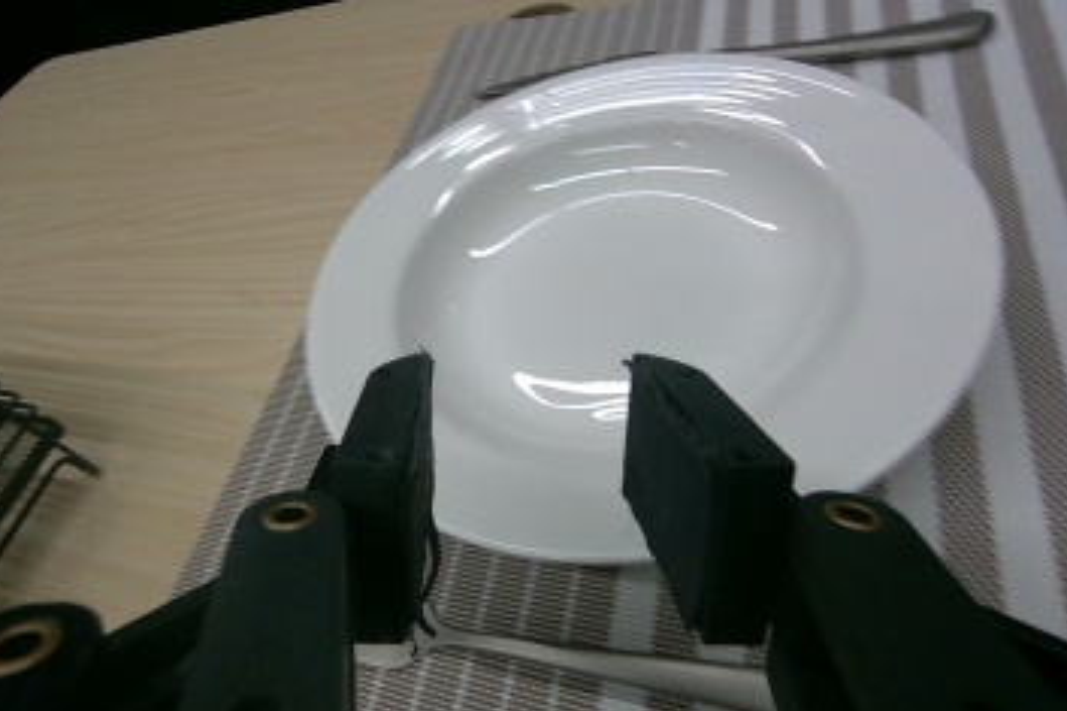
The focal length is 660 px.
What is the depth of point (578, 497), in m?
0.17
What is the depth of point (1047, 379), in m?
0.18
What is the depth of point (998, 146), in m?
0.24
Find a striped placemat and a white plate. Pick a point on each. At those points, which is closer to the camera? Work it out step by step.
Striped placemat: pixel (1002, 488), depth ≈ 17.0 cm
White plate: pixel (708, 210), depth ≈ 24.9 cm
Depths: 17.0 < 24.9
Closer: striped placemat
